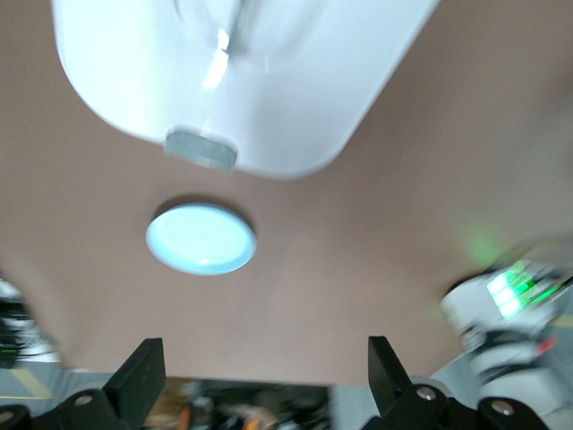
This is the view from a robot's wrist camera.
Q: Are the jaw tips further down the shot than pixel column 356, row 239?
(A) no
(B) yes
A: B
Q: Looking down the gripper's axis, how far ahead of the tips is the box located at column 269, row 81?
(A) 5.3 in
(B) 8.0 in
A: A
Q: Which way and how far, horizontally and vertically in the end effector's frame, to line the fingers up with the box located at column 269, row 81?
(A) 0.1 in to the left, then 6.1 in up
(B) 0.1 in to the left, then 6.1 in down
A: A
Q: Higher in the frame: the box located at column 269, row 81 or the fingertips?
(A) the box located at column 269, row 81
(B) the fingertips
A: A
